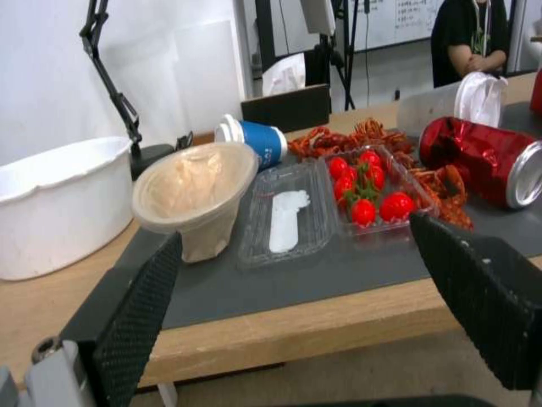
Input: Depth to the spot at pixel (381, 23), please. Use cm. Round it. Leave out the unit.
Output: 254
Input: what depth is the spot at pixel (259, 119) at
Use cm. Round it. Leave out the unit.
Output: 72
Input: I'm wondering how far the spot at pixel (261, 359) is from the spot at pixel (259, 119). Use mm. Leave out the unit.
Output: 561
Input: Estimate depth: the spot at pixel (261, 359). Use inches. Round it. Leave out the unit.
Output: 9
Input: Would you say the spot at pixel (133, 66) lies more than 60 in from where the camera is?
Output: No.
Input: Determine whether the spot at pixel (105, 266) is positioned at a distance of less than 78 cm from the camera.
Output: Yes.
